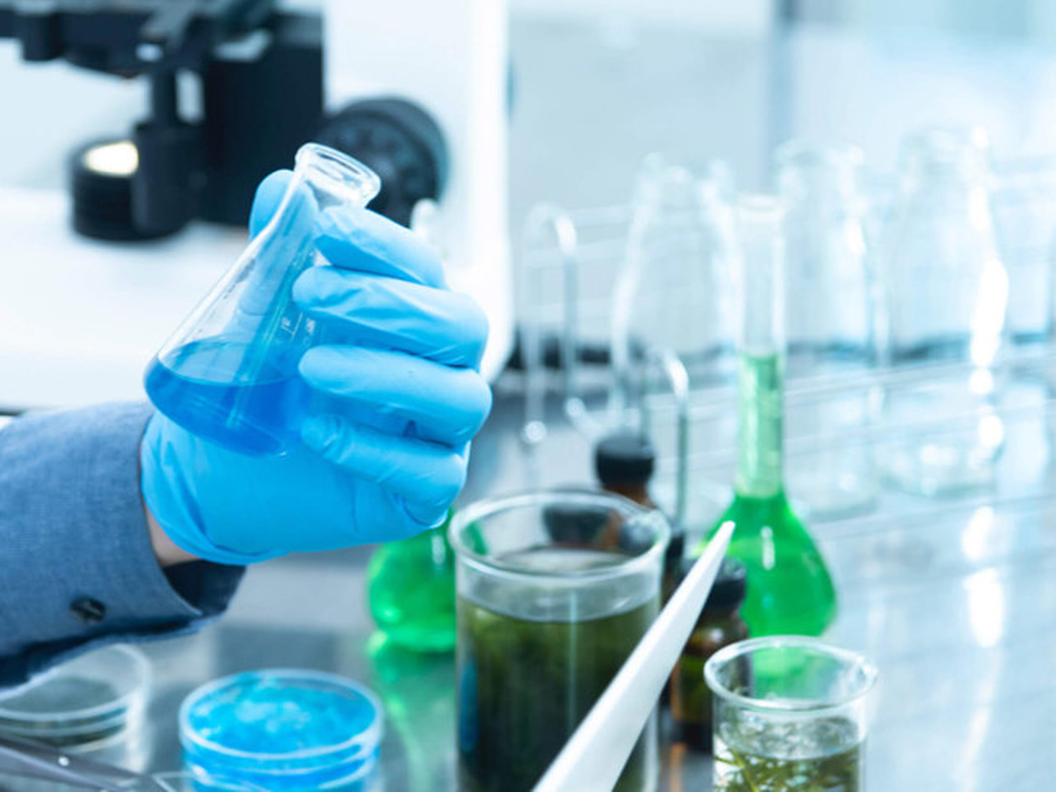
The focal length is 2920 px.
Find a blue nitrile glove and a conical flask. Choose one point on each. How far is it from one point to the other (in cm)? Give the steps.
Blue nitrile glove: at (356, 418), depth ~ 97.5 cm
Conical flask: at (256, 321), depth ~ 95.0 cm
Gap across the image ~ 4.6 cm
Depth gap = 97.5 - 95.0 = 2.5 cm
Distance = sqrt(gap across the image**2 + depth gap**2) = sqrt(4.6**2 + 2.5**2) = 5.2 cm
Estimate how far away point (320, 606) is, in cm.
122.1
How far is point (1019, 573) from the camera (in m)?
1.21
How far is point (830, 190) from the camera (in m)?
1.28
